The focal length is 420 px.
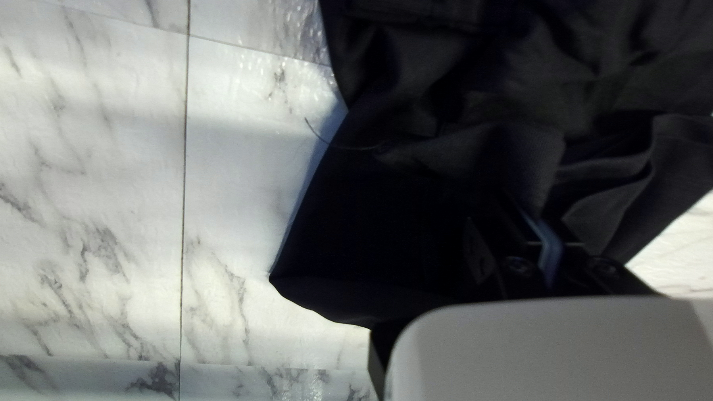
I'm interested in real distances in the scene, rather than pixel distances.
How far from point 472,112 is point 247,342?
277 millimetres

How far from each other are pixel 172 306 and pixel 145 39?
206 millimetres

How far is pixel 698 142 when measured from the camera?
0.715ft

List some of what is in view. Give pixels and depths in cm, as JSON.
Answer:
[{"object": "t-shirt", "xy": [443, 163], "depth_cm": 20.3}]

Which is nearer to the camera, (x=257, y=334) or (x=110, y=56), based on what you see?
(x=110, y=56)

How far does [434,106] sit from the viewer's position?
19.4 centimetres

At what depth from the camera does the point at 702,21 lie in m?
0.156

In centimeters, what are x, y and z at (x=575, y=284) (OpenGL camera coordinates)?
(5.8, -2.2, -11.3)

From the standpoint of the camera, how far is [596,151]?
21.7 centimetres

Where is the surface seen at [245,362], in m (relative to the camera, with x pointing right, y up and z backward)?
(-0.103, -0.150, -0.383)

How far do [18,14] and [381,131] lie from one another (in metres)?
0.155

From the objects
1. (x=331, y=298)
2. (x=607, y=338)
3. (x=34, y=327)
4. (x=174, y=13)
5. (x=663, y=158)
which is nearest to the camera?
(x=607, y=338)

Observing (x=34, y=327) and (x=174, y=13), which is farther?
(x=34, y=327)

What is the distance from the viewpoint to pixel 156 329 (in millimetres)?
328

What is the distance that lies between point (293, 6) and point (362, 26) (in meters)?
0.032

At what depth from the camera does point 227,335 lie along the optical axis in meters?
0.345

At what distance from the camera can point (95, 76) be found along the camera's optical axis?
0.181m

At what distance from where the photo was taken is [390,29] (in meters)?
0.160
